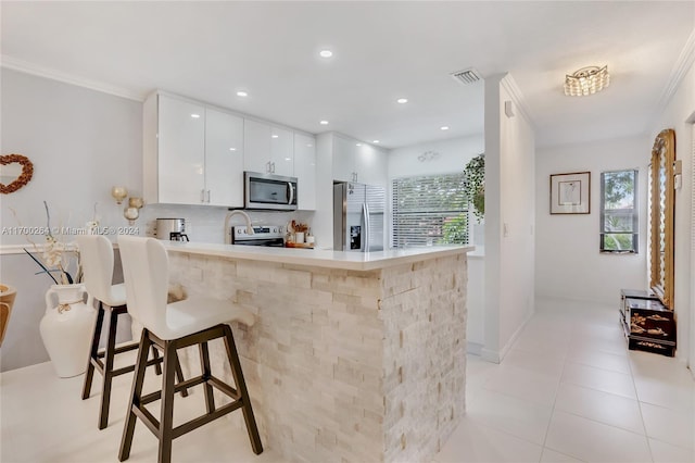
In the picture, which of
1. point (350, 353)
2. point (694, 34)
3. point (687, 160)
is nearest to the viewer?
point (350, 353)

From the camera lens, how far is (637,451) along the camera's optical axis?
1688 mm

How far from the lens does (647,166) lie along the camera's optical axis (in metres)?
4.67

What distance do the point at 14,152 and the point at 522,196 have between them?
184 inches

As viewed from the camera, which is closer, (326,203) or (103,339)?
(103,339)

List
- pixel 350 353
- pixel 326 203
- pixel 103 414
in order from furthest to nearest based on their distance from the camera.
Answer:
pixel 326 203 → pixel 103 414 → pixel 350 353

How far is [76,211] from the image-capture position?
288 cm

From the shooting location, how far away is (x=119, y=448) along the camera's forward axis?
1.67m

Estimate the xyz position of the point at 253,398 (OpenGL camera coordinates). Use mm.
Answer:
(-490, -870, -1753)

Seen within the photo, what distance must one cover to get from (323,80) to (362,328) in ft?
7.64

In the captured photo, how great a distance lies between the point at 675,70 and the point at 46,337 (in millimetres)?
5261

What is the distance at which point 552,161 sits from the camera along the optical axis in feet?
17.6

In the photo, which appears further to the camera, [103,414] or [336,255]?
[103,414]

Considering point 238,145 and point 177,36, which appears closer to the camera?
point 177,36

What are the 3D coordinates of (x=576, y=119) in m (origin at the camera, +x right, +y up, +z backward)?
(2.71, 1.33, -3.98)

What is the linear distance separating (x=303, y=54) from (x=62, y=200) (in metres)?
2.33

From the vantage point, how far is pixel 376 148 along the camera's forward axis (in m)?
5.44

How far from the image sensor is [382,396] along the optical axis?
128 cm

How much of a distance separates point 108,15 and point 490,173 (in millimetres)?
2906

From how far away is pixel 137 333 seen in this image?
9.70ft

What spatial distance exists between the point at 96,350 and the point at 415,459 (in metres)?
2.05

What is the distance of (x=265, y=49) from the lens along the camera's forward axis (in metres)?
2.39

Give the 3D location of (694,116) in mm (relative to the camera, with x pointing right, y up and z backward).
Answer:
(2541, 839, -2461)
